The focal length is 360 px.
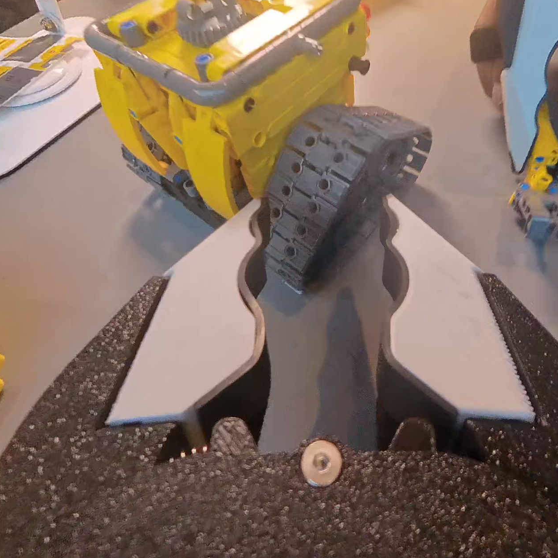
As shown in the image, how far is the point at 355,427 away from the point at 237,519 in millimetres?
129

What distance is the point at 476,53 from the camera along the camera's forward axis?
0.718ft

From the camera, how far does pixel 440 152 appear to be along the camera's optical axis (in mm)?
234

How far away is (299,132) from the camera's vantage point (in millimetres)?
154

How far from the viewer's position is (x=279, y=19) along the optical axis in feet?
0.453

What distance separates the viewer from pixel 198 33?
0.141 metres

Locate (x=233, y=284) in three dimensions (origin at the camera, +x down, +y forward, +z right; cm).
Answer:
(0.1, 9.4, -1.1)

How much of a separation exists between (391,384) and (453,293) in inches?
1.12

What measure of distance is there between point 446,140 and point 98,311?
25.3cm

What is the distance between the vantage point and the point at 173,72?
0.442 ft

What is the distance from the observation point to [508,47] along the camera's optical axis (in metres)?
0.176

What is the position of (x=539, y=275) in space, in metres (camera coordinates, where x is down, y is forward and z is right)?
(-0.001, 0.180, 0.145)

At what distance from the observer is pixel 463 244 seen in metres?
0.198

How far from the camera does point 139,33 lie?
0.493 feet

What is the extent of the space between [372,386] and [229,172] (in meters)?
0.120

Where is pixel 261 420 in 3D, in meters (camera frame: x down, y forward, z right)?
(0.063, 0.173, -0.006)
